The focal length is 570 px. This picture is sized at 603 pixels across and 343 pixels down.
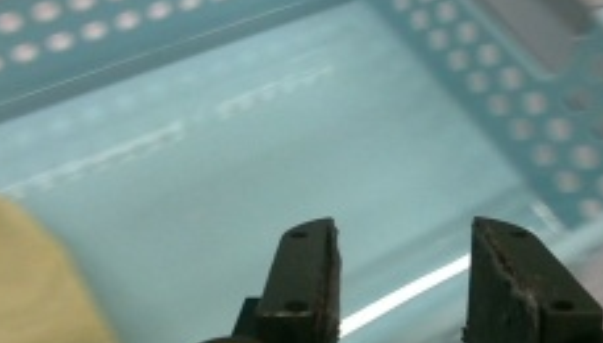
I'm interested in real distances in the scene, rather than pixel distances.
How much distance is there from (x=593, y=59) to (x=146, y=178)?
6.97 inches

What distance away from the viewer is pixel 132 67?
0.281m

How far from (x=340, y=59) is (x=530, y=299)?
225mm

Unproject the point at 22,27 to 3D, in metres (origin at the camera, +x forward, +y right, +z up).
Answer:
(0.253, -0.114, 0.058)

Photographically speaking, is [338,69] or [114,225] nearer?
[114,225]

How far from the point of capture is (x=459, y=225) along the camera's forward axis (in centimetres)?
22.9

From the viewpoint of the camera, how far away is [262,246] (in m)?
0.224

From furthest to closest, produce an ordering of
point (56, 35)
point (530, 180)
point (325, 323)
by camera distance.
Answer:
point (56, 35) → point (530, 180) → point (325, 323)

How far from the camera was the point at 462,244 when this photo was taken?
0.733ft

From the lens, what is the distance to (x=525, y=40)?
0.715 ft

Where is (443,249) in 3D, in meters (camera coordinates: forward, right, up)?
(0.223, 0.057, -0.031)

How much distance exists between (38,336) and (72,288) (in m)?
0.018

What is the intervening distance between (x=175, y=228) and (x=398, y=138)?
0.338 ft

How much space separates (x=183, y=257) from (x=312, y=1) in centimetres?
15.6

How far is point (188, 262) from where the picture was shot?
0.723 feet

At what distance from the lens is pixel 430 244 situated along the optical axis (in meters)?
0.224

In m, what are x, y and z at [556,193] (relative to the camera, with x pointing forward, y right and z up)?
(0.226, 0.105, -0.009)

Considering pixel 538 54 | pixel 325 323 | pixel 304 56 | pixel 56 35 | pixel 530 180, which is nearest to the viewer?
pixel 325 323

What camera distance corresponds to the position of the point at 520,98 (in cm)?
23.0

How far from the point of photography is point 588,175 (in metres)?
0.208

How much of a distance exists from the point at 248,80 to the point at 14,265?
128 mm

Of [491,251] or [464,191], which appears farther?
[464,191]

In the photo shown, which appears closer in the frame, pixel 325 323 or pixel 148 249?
pixel 325 323
